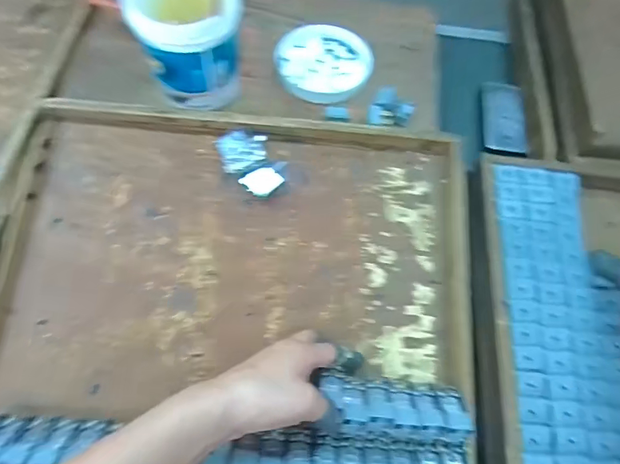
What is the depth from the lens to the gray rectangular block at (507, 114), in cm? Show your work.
Edges: (502, 83), (505, 153)
True size across the view ≈ 10.1 cm
Apparent size = √((505 − 502)² + (153 − 83)²) = 70 px
Focal length ≈ 420 px
Distance from the camera = focal length × true size ÷ apparent size = 420 × 10.1 ÷ 70 = 60.6 cm
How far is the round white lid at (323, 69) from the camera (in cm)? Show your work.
Edges: (274, 64), (374, 64)
True size across the view ≈ 13.8 cm
Apparent size = 374 − 274 = 100 px
Distance from the camera = focal length × true size ÷ apparent size = 420 × 13.8 ÷ 100 = 58.0 cm
